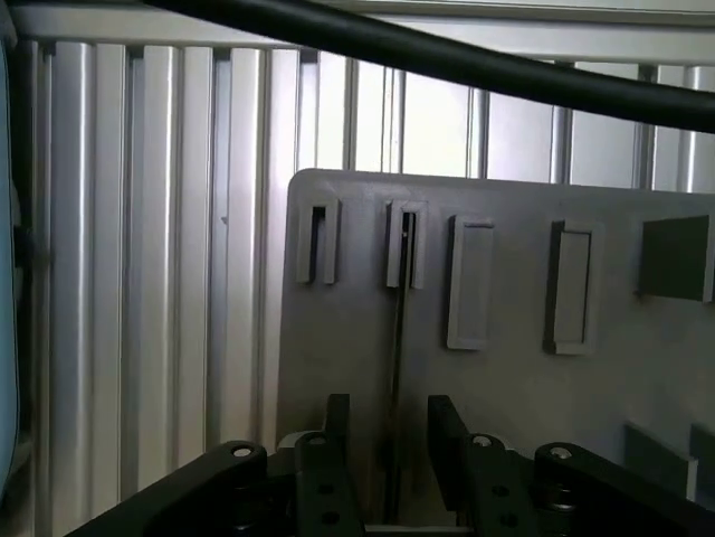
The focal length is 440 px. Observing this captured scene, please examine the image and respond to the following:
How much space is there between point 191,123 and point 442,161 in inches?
4.64

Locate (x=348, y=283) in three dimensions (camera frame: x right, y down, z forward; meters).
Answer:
(-0.004, 0.005, 0.198)

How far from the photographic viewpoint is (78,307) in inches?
8.02

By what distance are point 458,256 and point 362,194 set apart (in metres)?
0.050

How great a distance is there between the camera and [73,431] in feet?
0.674

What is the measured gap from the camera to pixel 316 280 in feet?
0.649

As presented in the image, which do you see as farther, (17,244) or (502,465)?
(17,244)

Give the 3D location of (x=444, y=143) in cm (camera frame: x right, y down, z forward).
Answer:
(4.0, -6.0, 20.4)

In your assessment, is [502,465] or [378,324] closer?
[502,465]

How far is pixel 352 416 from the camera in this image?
20.0 centimetres

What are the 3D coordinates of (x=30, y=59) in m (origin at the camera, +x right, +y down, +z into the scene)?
(-0.150, -0.098, 0.200)

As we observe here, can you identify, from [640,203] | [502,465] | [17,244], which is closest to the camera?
[502,465]

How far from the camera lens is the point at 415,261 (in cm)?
17.6

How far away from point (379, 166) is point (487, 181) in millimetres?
50

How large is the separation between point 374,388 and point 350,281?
50 millimetres

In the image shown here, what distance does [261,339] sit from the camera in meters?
0.205

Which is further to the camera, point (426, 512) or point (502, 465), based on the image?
point (426, 512)

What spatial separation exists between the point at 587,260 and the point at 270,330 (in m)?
0.145

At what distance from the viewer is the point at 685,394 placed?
20.2cm

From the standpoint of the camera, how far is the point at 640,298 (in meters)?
0.200

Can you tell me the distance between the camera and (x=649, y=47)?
204 mm

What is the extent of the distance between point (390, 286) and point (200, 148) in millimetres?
109

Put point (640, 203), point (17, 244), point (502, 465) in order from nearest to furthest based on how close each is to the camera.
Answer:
point (502, 465) → point (17, 244) → point (640, 203)
